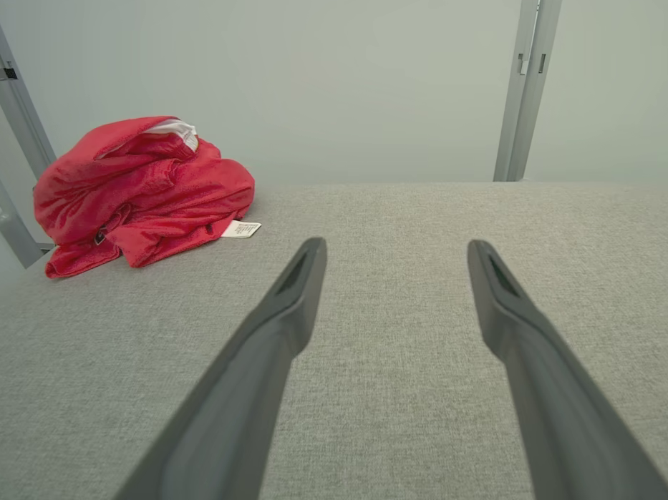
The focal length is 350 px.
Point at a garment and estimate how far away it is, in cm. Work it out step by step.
Location: (142, 194)
Edge pixels: (130, 120), (155, 260)
Span in pixels = √((155 - 130)² + (260 - 120)²) = 142 px
Real span ≈ 12.5 cm
Distance = focal length · real span / span in pixels = 350 · 12.5 / 142 = 30.8 cm
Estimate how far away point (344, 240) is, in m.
0.337
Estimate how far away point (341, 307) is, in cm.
26.2
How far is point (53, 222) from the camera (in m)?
0.320
